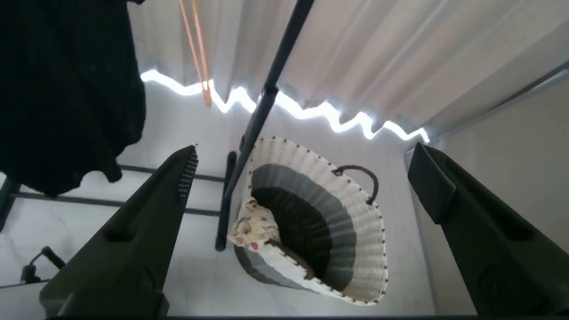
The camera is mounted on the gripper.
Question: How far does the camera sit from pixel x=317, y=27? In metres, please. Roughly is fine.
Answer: 0.96 m.

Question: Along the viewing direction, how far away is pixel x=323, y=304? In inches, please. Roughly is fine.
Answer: 44 in.

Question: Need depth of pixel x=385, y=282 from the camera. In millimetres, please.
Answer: 757 mm.

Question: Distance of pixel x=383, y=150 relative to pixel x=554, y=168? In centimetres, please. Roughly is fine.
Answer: 67 cm.

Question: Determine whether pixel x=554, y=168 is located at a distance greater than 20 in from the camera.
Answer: Yep.

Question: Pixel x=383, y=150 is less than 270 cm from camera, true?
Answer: Yep.

